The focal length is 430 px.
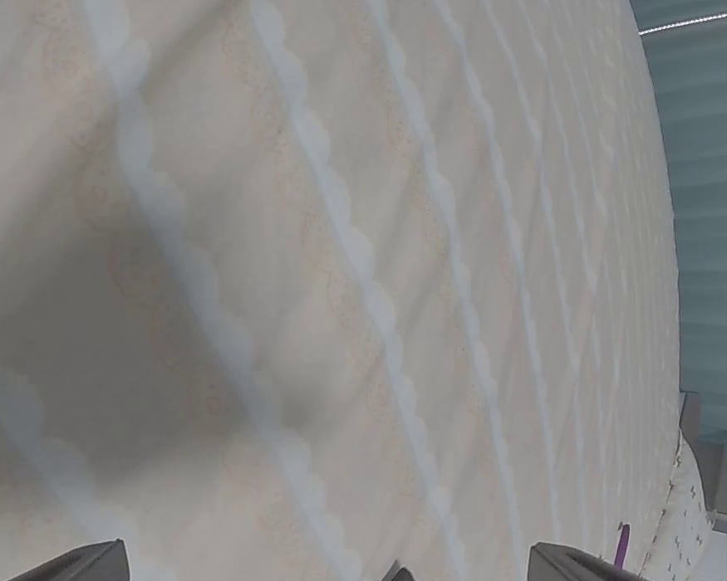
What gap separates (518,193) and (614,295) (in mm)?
296

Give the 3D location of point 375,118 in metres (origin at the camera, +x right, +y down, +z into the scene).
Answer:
(0.007, -0.086, 0.211)

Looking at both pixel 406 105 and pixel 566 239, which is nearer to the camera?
pixel 406 105

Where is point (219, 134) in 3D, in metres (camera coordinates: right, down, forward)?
(-0.053, -0.060, 0.153)

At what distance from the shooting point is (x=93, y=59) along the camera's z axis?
0.12 metres

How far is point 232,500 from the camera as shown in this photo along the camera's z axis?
15.3cm

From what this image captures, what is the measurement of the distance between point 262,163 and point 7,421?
129 millimetres

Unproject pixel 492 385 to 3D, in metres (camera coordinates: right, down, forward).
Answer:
(0.090, 0.065, 0.291)

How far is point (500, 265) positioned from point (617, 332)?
35.0 cm

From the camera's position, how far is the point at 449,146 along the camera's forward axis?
25.5 centimetres

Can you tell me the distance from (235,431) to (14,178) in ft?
0.38

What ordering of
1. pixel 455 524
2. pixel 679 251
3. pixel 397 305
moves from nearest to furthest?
pixel 397 305 → pixel 455 524 → pixel 679 251

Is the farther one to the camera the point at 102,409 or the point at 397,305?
the point at 397,305

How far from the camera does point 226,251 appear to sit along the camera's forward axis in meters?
0.15

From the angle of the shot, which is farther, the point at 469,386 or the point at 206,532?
the point at 469,386

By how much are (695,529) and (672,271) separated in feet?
2.92

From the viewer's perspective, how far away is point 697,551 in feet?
3.64

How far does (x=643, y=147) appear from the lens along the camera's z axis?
0.71 meters

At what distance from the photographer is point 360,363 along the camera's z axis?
0.20 m

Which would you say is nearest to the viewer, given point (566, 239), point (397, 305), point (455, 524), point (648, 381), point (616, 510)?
point (397, 305)

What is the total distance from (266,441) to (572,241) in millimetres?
351

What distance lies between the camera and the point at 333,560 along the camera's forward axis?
0.19 metres

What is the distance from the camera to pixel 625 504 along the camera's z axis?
0.68m
